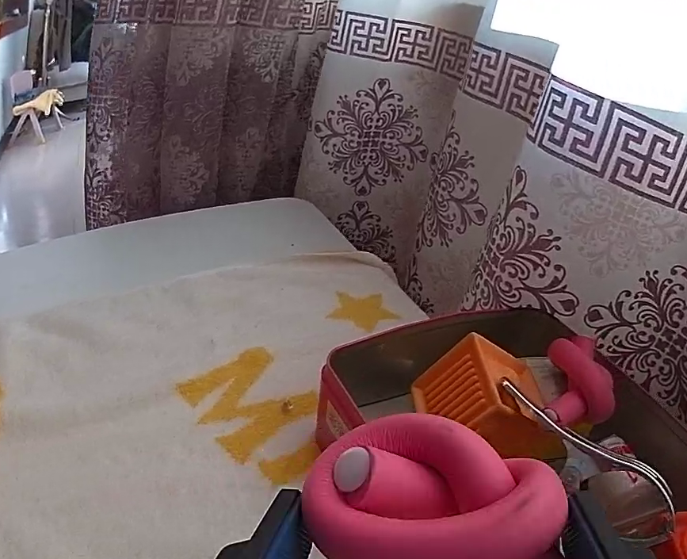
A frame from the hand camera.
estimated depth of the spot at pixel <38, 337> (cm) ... 33.2
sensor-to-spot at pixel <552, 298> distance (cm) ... 31.7
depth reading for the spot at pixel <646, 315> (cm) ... 30.0
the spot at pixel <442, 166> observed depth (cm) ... 43.6
